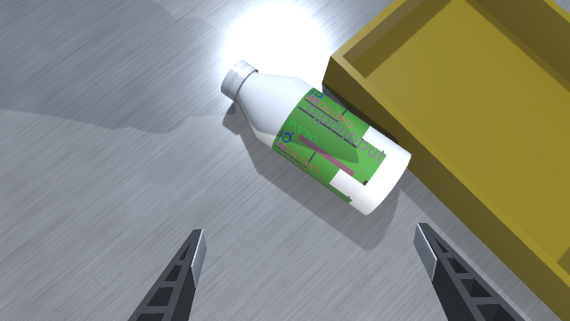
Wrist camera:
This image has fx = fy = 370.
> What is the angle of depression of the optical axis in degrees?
approx. 77 degrees
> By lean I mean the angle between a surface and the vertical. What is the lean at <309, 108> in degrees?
approx. 82 degrees
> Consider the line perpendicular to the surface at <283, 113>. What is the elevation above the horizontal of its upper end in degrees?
approx. 70 degrees
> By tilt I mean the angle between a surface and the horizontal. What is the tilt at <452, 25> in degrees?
approx. 0 degrees
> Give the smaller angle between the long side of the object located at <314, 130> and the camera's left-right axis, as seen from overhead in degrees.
approx. 36 degrees
